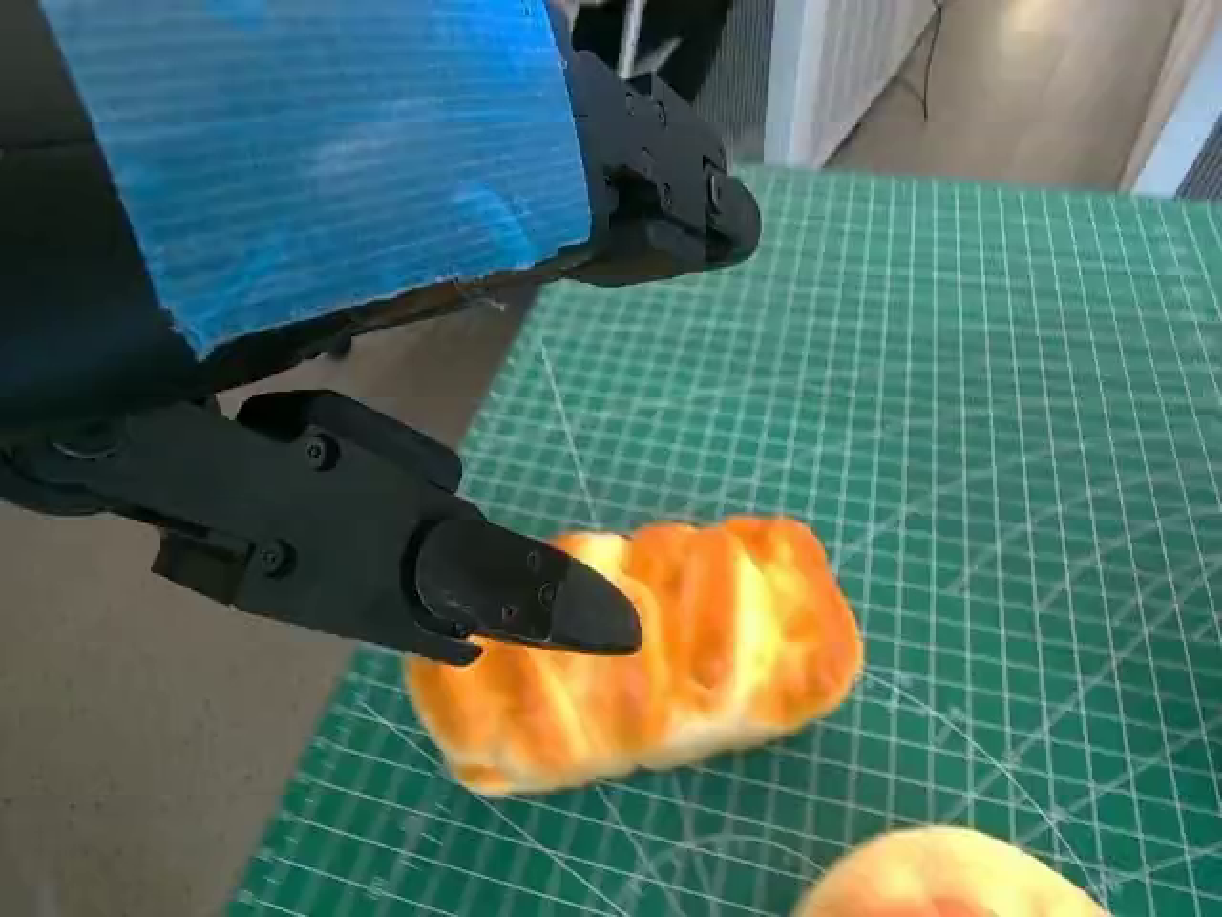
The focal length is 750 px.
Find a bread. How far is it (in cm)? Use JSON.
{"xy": [749, 654], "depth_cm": 17.8}
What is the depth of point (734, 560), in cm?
19.1
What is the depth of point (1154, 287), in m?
0.315
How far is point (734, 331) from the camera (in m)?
0.312
